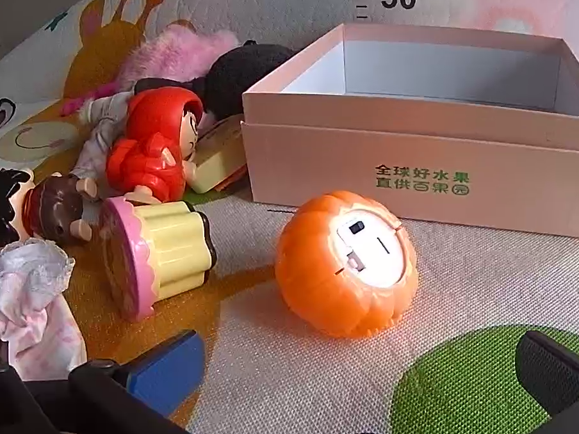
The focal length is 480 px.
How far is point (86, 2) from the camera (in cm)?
47.4
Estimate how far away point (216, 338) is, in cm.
19.1
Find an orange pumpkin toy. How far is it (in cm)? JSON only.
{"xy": [346, 257], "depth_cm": 17.0}
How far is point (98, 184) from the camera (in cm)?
28.1
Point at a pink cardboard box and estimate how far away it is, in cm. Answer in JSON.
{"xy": [442, 124], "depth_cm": 22.4}
